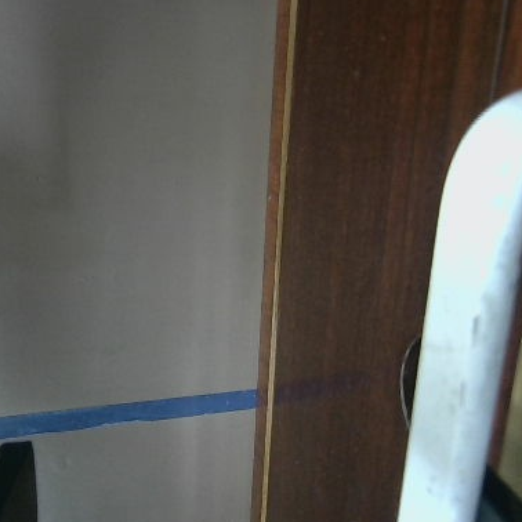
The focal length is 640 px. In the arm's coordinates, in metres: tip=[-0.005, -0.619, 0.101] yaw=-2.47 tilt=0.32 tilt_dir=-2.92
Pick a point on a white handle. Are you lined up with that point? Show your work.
White handle: at (504, 158)
Going straight down, the gripper lands at: (132, 305)
Offset right in the picture: about 0.028 m
Offset up in the picture: about 0.080 m
Picture right, in the arm's axes = (cos(yaw), sin(yaw)) = (cos(-2.47), sin(-2.47)) = (-0.783, -0.622)
Picture up, in the arm's axes = (-sin(yaw), cos(yaw)) = (0.622, -0.783)
Move = offset right * picture right + offset up * picture up = 0.028 * (-0.783, -0.622) + 0.080 * (0.622, -0.783) = (0.028, -0.080) m
New position = tip + move = (-0.005, -0.619) + (0.028, -0.080) = (0.023, -0.699) m
Length of the move = sqrt(0.028^2 + (-0.080)^2) = 0.085 m
Lined up (within 0.02 m)? 0.085 >= 0.02, so no
